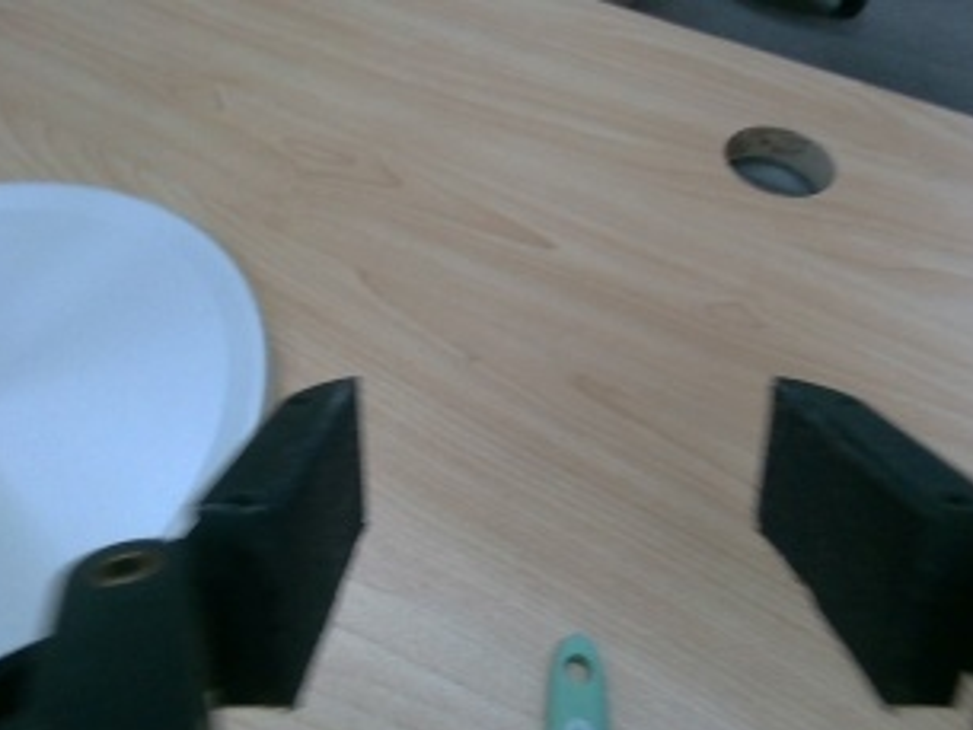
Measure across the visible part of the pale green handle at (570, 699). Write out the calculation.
Actual span: about 1.5 cm
Edges: (547, 699), (607, 699)
Span in pixels = 607 - 547 = 60 px
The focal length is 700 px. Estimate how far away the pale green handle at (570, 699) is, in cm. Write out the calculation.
Depth = focal length * actual span / span in pixels = 700 * 1.5 / 60 = 17.5 cm
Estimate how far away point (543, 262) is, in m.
0.268
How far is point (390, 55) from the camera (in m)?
0.346
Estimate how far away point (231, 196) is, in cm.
28.3
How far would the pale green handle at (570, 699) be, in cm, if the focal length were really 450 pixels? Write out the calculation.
Depth = focal length * actual span / span in pixels = 450 * 1.5 / 60 = 11.2 cm
